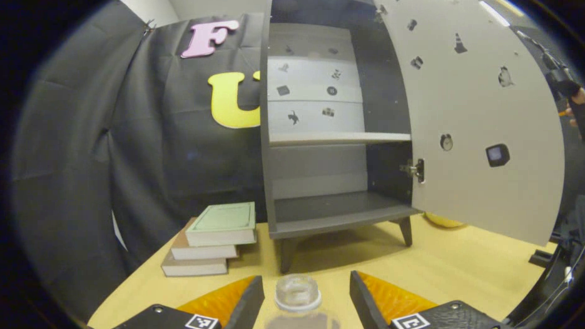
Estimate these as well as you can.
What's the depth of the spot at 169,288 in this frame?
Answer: 311 mm
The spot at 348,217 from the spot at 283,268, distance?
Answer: 214 mm
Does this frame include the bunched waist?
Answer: No
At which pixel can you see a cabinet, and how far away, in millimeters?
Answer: 339,212, 489 mm
